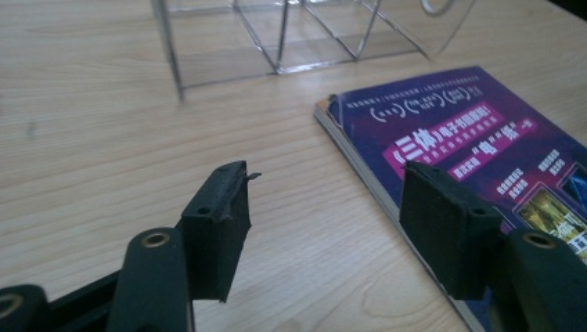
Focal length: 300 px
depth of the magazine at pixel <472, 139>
0.222 metres
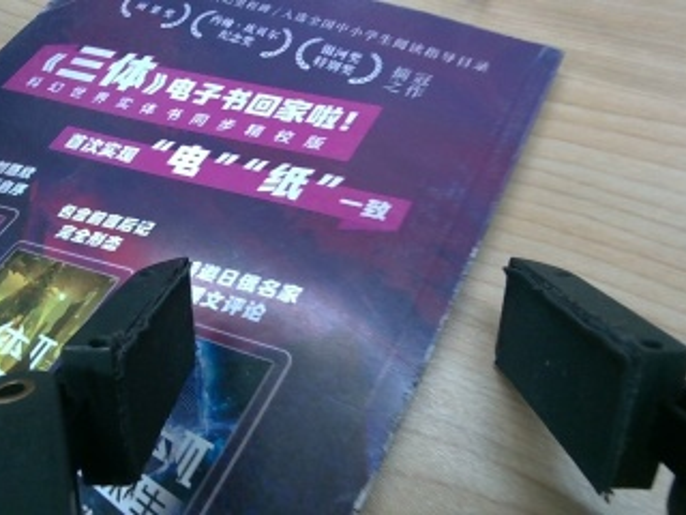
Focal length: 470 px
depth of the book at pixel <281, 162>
0.130 metres
